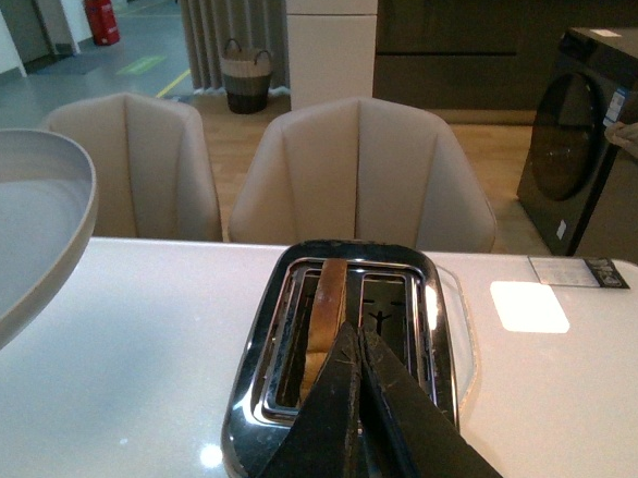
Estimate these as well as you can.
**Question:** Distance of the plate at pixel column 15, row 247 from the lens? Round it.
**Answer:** around 9 inches

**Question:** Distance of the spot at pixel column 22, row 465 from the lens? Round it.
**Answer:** around 18 inches

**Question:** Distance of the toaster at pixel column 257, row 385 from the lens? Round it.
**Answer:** around 12 inches

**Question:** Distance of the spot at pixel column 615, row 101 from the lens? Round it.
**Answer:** around 61 inches

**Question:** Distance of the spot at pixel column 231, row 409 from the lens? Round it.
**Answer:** around 11 inches

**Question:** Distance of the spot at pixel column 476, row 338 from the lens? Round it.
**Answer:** around 23 inches

